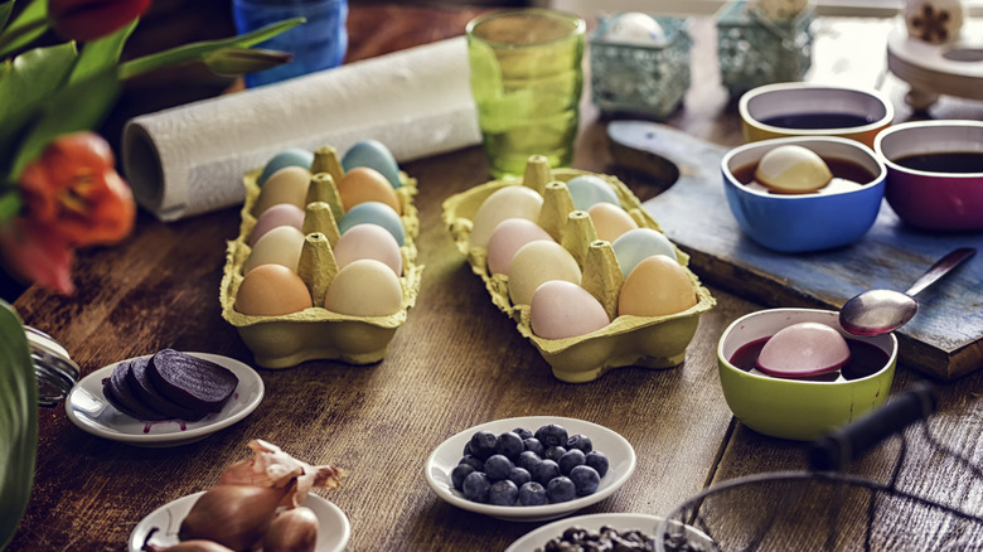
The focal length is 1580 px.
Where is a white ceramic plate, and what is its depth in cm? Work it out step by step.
Pixel: (531, 424)
Edges: (425, 474), (634, 459)
Apparent size = √((634 - 425)² + (474 - 459)²) = 210 px
Real size ≈ 11.0 cm
Distance from the camera = focal length · real size / apparent size = 1580 · 11.0 / 210 = 82.8 cm
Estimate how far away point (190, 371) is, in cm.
89.6
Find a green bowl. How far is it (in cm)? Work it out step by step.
Pixel: (798, 395)
Edges: (720, 371), (887, 393)
Apparent size = √((887 - 720)² + (393 - 371)²) = 168 px
Real size ≈ 9.0 cm
Distance from the camera = focal length · real size / apparent size = 1580 · 9.0 / 168 = 84.6 cm
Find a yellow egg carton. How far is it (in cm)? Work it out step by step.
Pixel: (595, 280)
Edges: (482, 184), (673, 366)
Apparent size = √((673 - 482)² + (366 - 184)²) = 264 px
Real size ≈ 15.5 cm
Distance from the camera = focal length · real size / apparent size = 1580 · 15.5 / 264 = 92.8 cm
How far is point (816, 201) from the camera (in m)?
0.997
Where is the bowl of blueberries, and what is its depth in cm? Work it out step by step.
Pixel: (531, 466)
Edges: (425, 474), (634, 461)
Apparent size = √((634 - 425)² + (474 - 461)²) = 209 px
Real size ≈ 10.9 cm
Distance from the camera = focal length · real size / apparent size = 1580 · 10.9 / 209 = 82.4 cm
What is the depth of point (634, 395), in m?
0.919
